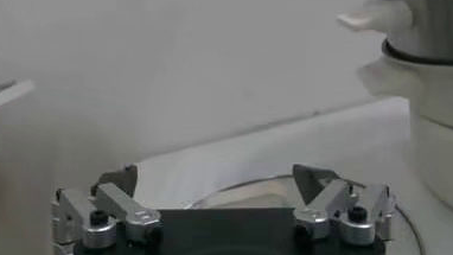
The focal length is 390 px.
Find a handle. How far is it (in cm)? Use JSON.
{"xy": [383, 16], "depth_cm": 31.9}
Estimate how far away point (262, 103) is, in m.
0.70
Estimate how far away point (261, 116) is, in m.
0.70
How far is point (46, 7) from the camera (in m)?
0.72
